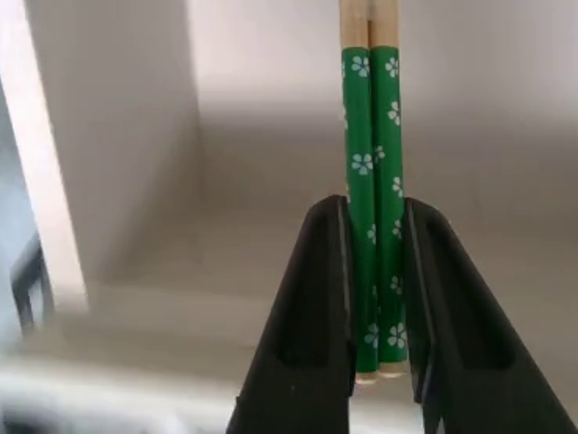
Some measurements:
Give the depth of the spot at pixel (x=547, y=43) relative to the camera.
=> Close to 270 millimeters.
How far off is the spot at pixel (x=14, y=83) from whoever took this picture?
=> Its depth is about 196 millimeters.
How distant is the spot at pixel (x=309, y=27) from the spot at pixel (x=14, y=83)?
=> Just about 163 millimeters.
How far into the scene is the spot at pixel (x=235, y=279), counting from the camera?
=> Roughly 258 millimeters from the viewpoint.
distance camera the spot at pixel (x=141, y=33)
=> Looks like 254 millimeters.
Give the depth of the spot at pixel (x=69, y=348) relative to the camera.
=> Depth: 226 millimeters.
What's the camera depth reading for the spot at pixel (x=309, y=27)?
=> It's roughly 297 millimeters from the lens.
